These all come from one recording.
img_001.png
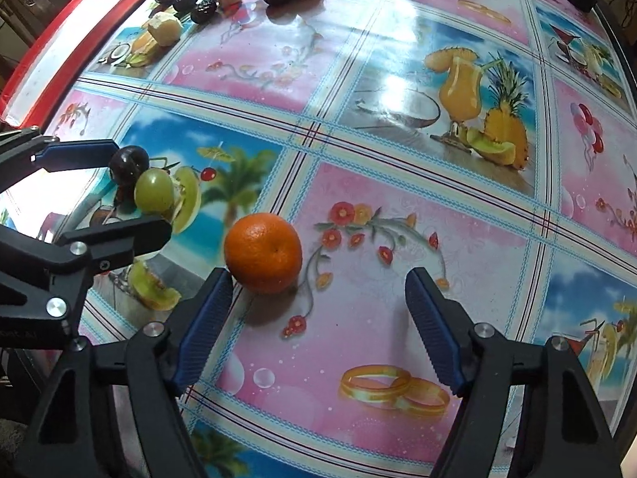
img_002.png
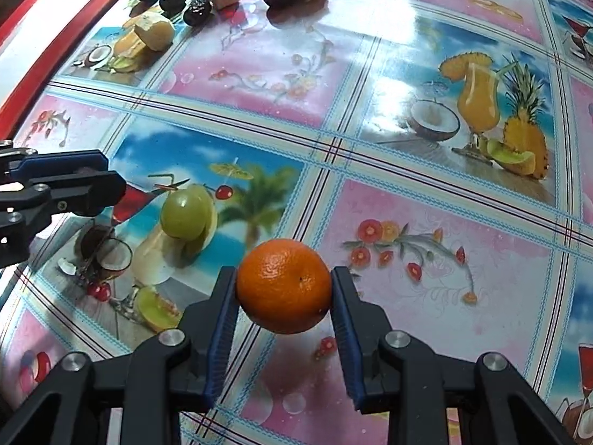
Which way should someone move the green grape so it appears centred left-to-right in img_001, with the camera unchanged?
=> right
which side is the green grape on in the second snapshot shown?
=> left
